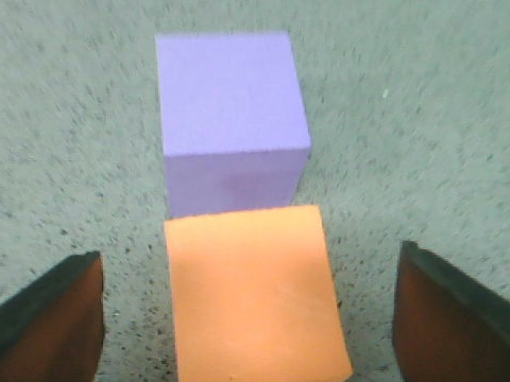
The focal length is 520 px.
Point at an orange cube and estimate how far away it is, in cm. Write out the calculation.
Pixel: (260, 335)
Edges: (174, 316), (336, 299)
Size in the image = √((336 − 174)² + (316 − 299)²) = 163 px
True size ≈ 5.6 cm
Distance from the camera = focal length × true size ÷ size in the image = 520 × 5.6 ÷ 163 = 17.9 cm
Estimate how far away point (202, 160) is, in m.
0.212
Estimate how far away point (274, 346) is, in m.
0.174
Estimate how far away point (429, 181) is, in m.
0.280
